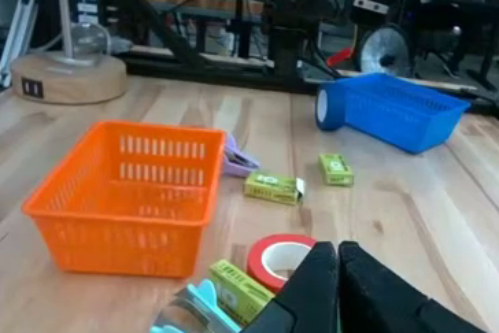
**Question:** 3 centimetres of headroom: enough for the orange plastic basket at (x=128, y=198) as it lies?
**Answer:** no

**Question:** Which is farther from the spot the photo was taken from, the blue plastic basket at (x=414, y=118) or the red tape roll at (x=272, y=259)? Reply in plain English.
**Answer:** The blue plastic basket is further.

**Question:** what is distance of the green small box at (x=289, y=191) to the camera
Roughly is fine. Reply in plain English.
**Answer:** About 41 centimetres.

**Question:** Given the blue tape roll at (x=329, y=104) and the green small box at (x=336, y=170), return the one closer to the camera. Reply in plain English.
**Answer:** The green small box is closer to the camera.

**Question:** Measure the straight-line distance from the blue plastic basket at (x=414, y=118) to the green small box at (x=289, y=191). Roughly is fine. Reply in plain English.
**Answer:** It's about 21 centimetres.

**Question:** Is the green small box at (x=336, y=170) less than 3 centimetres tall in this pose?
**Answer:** yes

